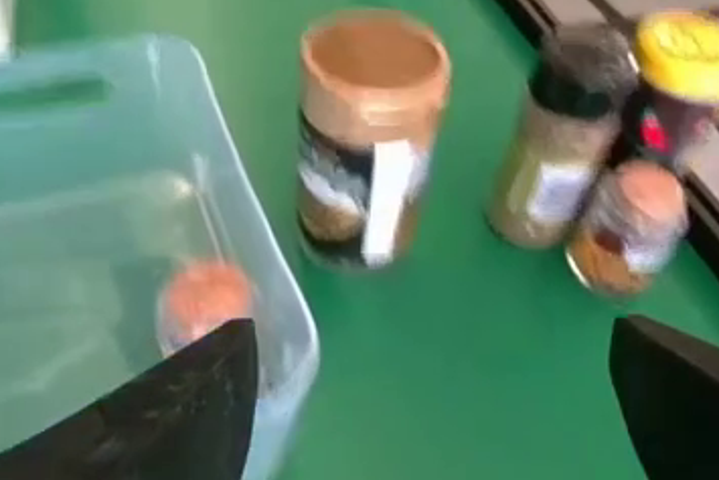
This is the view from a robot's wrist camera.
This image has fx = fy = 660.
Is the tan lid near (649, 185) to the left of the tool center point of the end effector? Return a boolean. False
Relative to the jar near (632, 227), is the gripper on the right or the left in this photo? Left
